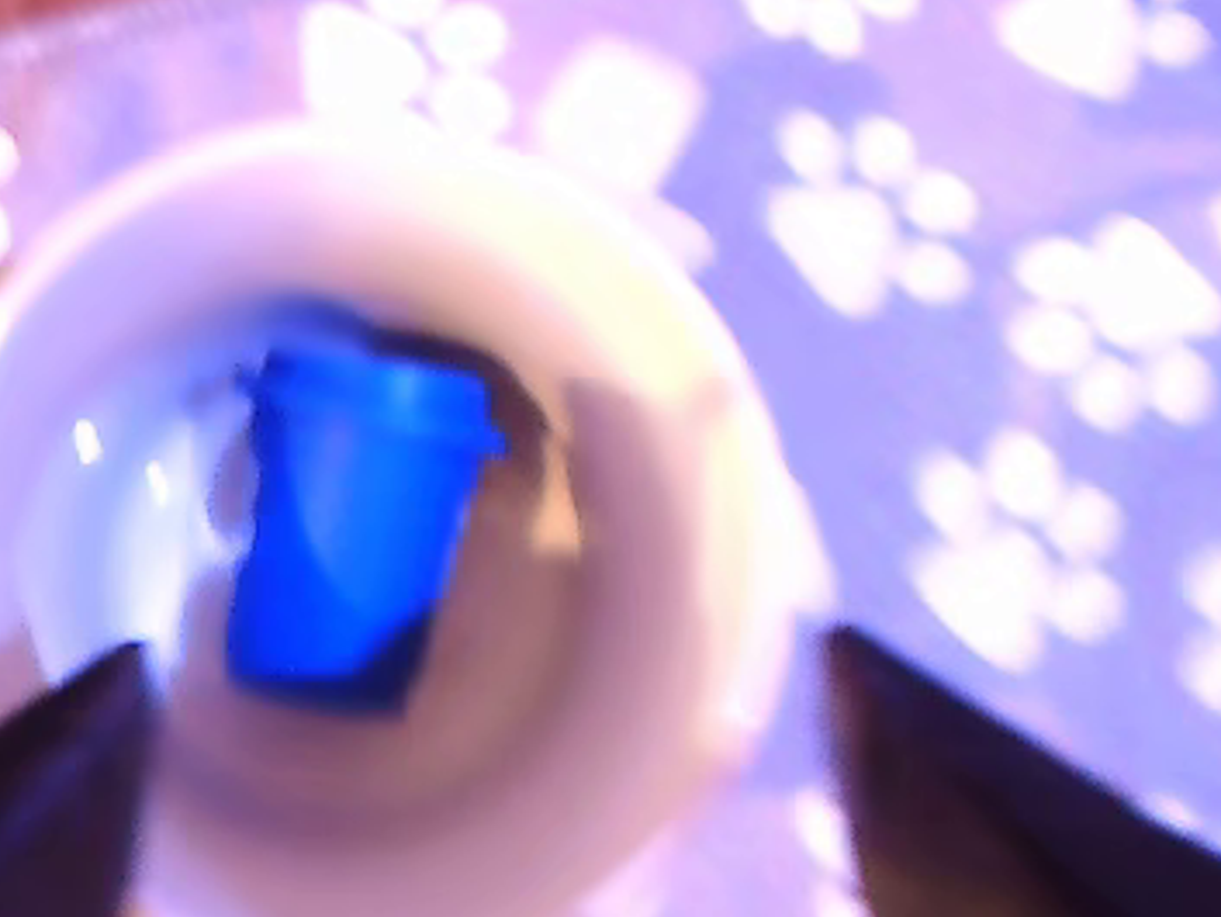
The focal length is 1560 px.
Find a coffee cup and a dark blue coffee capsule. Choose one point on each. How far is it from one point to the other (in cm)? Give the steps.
Coffee cup: at (672, 562), depth ≈ 16.2 cm
Dark blue coffee capsule: at (351, 520), depth ≈ 19.3 cm
Gap in the image plane ≈ 3.5 cm
Depth gap = 19.3 - 16.2 = 3.1 cm
Straight-line distance = √(gap in the image plane² + depth gap²) = √(3.5² + 3.1²) = 4.7 cm
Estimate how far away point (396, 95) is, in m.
0.235
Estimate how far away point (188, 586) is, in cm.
20.5
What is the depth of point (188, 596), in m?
0.204
